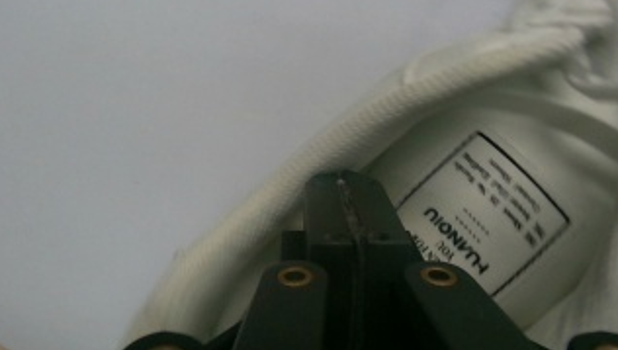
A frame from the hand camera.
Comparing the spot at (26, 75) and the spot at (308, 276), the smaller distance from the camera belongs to the spot at (308, 276).
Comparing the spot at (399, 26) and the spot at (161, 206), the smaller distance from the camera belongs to the spot at (161, 206).
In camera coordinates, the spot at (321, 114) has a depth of 21 centimetres.
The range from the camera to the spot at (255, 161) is 20 centimetres.
